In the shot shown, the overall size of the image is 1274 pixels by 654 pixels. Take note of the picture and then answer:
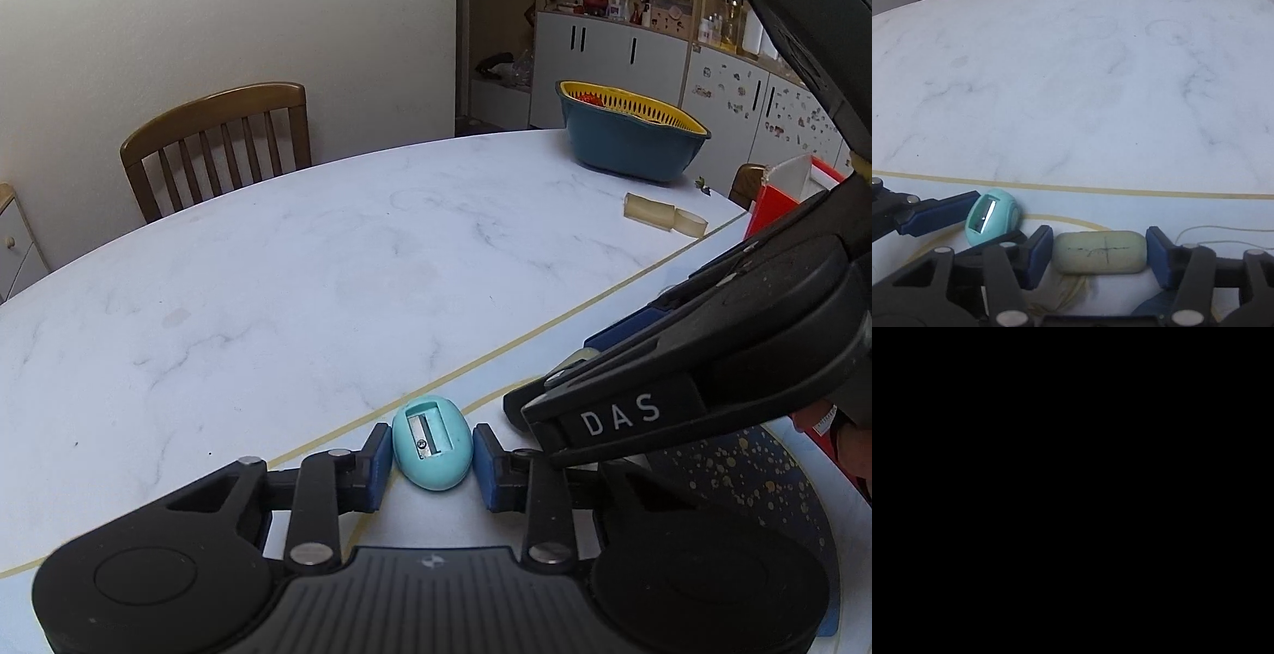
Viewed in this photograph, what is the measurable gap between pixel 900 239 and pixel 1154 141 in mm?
200

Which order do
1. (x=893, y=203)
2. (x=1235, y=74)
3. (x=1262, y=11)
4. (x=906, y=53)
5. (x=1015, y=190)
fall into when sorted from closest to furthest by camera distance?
(x=893, y=203) → (x=1015, y=190) → (x=1235, y=74) → (x=1262, y=11) → (x=906, y=53)

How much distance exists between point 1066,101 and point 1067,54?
2.33 inches

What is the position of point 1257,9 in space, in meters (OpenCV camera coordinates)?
(0.219, -0.189, 0.275)

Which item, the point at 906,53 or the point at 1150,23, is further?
the point at 906,53

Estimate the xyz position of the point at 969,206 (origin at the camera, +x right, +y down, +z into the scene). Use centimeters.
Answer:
(-6.4, 2.6, 17.6)

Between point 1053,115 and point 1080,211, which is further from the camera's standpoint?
point 1053,115

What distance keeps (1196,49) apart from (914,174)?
0.269m

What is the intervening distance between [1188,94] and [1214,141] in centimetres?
4.7

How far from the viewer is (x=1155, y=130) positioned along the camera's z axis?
8.11 inches

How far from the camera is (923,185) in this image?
0.212 meters

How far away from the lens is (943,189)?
207mm

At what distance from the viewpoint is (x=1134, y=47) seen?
255 millimetres

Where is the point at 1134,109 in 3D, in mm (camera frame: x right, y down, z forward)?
(46, -41, 218)

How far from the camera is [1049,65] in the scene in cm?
25.7

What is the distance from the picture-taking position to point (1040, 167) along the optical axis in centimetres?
20.4

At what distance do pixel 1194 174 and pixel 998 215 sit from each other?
0.126 metres

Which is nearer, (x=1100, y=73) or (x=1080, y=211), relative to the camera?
(x=1080, y=211)

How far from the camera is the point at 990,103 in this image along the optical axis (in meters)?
0.243

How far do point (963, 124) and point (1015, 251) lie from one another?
0.161 metres

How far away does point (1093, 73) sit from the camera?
24.3 centimetres

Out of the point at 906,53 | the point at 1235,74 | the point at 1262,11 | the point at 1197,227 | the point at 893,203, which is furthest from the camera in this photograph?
the point at 906,53

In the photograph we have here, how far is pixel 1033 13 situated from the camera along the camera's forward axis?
0.309 m
